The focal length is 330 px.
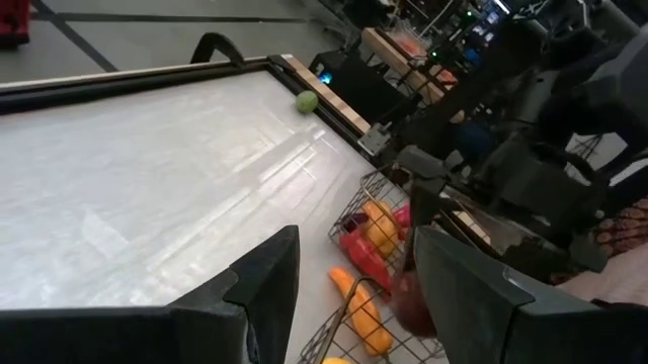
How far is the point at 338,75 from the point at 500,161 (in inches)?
75.25

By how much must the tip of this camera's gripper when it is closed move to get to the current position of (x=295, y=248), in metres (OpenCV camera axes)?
(-0.019, -0.001, -0.017)

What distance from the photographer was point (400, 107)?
199.1 centimetres

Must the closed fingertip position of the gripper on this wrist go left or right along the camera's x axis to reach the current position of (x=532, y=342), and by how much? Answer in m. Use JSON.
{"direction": "right", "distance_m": 0.024}

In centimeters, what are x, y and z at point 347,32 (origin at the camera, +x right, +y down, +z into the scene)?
(28.1, -207.2, 443.6)

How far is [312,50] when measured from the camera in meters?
3.754

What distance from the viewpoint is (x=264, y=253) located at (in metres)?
0.084

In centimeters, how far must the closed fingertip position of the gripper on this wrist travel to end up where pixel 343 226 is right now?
40.6

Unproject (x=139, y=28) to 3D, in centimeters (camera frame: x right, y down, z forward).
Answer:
(-120.7, -100.7, 208.7)

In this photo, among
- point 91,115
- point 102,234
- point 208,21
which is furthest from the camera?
point 208,21

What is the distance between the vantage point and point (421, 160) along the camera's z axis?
278mm

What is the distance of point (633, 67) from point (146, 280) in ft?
1.374

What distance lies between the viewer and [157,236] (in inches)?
14.07

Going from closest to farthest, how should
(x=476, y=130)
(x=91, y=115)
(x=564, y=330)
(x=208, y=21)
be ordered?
(x=564, y=330)
(x=91, y=115)
(x=476, y=130)
(x=208, y=21)

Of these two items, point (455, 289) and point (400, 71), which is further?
point (400, 71)

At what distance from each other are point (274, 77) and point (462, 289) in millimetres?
769

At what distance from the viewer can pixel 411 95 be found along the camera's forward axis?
2.000m

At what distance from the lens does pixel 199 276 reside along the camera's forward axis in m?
0.356

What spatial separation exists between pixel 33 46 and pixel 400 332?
6.515 ft

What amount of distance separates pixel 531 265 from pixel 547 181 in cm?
9.5

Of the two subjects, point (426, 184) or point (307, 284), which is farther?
point (307, 284)

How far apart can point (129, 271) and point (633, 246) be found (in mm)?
3364

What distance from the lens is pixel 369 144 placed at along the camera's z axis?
2.603 ft

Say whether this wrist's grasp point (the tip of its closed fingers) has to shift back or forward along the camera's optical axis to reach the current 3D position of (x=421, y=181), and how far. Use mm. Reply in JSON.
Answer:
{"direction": "forward", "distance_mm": 166}

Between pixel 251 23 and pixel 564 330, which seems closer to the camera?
pixel 564 330

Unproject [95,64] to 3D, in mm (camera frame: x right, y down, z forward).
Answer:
(-1185, -621, 1661)

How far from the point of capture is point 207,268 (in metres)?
0.367
